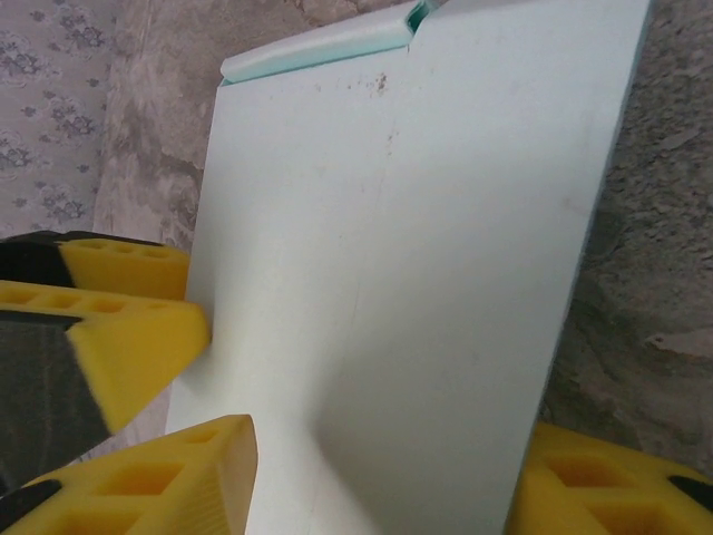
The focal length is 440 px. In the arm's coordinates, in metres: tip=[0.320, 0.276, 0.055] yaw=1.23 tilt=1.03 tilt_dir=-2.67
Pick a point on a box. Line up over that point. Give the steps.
Box: at (412, 246)
Spot straight below the gripper: (362, 432)
Gap right in the image ≈ 0.021 m
Gap up in the image ≈ 0.036 m
Image right, in the arm's axes = (cos(yaw), sin(yaw)) = (cos(1.23), sin(1.23)) = (0.334, 0.942)
Image up, in the arm's axes = (-sin(yaw), cos(yaw)) = (-0.942, 0.334)
Move = gap right * image right + gap up * image up = 0.021 * (0.334, 0.942) + 0.036 * (-0.942, 0.334) = (-0.027, 0.032) m
Target = tip + move = (0.320, 0.276) + (-0.027, 0.032) = (0.293, 0.308) m
Length of the move = sqrt((-0.027)^2 + 0.032^2) = 0.042 m
Lined up already (within 0.02 m)? 0.042 >= 0.02, so no
